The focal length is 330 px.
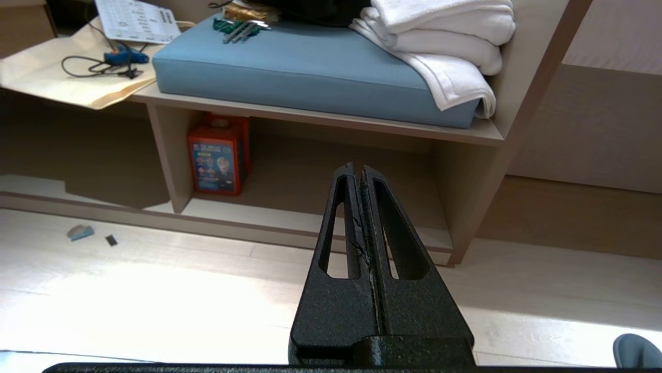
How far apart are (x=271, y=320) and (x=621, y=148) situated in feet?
4.597

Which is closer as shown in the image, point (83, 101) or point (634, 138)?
point (83, 101)

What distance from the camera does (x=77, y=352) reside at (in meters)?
0.695

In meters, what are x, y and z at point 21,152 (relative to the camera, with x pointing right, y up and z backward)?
(-1.016, 0.112, -1.071)

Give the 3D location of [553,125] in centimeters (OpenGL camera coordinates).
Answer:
(80.7, 22.8, -121.7)

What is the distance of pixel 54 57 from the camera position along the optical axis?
79.0 cm

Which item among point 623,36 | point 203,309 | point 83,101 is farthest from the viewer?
point 203,309

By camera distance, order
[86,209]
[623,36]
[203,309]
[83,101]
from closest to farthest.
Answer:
[623,36]
[83,101]
[203,309]
[86,209]

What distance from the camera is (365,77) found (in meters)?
0.699

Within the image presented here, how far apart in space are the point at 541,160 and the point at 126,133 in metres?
1.589

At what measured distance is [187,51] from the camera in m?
0.714

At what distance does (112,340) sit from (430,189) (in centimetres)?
96.8

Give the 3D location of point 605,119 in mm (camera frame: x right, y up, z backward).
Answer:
(979, 243, -1188)

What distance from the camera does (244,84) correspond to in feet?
2.320

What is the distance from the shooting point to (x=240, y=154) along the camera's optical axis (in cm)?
98.9

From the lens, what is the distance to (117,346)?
713 millimetres

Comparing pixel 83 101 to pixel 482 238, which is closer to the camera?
pixel 83 101

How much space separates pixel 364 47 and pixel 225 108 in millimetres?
370

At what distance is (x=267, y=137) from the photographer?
1.270 metres

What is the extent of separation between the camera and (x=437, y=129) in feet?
2.372

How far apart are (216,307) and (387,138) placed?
2.715 feet

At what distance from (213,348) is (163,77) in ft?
1.981
